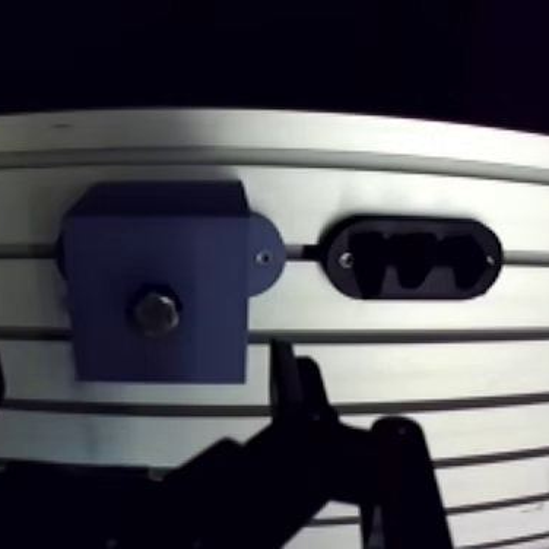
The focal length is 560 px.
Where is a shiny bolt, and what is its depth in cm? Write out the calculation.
Location: (154, 310)
Endpoints: (132, 313), (178, 313)
Apparent span = 178 - 132 = 46 px
Real span ≈ 1.9 cm
Depth = focal length * real span / apparent span = 560 * 1.9 / 46 = 23.1 cm
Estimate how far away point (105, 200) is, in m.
0.239
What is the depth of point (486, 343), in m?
0.320
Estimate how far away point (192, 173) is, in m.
0.277
